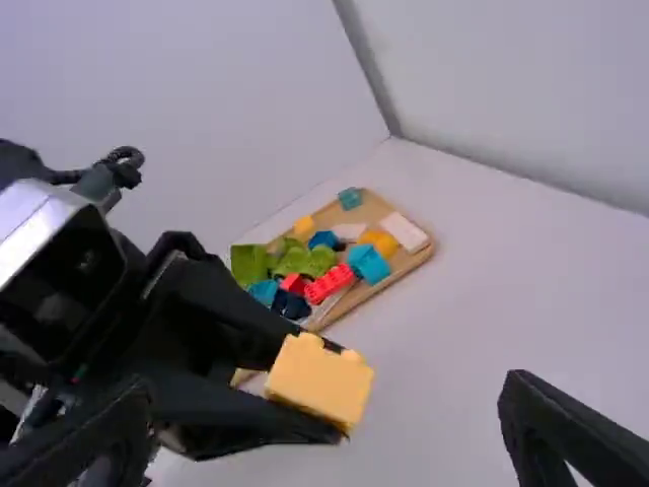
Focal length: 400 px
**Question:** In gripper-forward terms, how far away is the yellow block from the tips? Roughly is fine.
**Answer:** 3cm

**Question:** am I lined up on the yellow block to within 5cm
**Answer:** yes

